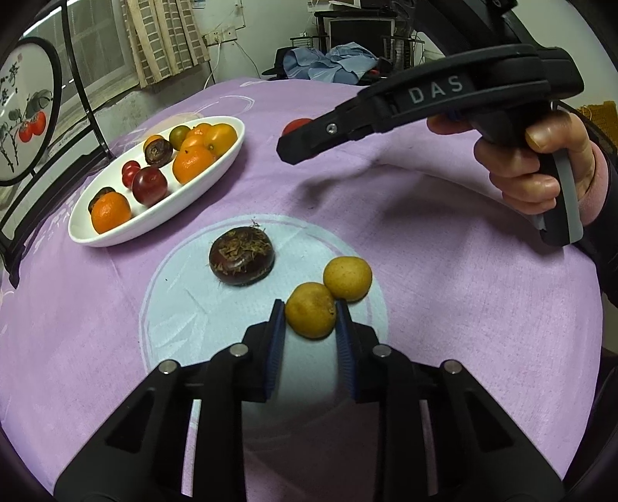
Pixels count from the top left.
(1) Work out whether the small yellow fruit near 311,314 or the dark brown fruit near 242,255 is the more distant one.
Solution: It's the dark brown fruit.
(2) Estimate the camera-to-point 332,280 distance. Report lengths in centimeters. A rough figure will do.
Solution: About 12 cm.
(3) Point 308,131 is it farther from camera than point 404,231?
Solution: no
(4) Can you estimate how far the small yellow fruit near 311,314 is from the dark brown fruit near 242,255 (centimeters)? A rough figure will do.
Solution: Best guess: 6 cm.
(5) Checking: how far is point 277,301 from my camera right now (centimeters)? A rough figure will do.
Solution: About 12 cm.
